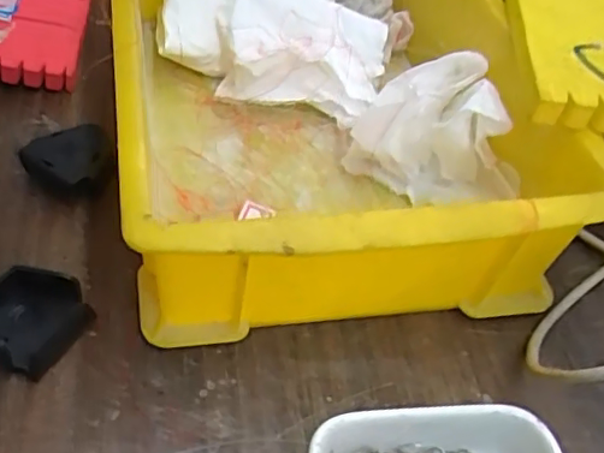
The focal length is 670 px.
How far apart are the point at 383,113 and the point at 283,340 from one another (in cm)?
11.1

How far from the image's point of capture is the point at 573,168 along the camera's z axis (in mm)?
291

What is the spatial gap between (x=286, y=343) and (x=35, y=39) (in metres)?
0.220

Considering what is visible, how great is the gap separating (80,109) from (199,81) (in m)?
0.067

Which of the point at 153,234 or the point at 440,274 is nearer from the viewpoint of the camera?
the point at 153,234

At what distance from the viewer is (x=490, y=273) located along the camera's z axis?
0.875 ft

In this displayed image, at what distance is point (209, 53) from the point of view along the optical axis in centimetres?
36.0

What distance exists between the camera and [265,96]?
343mm

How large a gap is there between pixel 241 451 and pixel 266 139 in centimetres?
15.8

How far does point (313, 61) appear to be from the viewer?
1.089ft

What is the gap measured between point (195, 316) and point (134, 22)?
12.6 cm

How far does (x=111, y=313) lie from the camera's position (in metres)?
0.273

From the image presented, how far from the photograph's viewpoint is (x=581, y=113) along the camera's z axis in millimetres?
258

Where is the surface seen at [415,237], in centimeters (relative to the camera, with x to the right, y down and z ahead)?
(3.6, 0.4, 22.1)

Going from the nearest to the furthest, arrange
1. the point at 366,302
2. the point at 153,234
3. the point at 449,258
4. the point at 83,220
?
the point at 153,234
the point at 449,258
the point at 366,302
the point at 83,220

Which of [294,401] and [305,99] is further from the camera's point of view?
[305,99]

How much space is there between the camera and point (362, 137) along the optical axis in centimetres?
31.3

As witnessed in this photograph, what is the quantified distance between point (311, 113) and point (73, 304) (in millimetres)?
157

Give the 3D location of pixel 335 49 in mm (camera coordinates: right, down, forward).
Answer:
(16, -86, 329)

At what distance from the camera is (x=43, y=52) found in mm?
347

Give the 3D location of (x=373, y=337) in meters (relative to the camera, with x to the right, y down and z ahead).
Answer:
(0.029, 0.046, 0.284)

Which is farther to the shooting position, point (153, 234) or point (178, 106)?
point (178, 106)

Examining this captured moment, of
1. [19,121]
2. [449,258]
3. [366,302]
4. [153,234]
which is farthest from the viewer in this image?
[19,121]
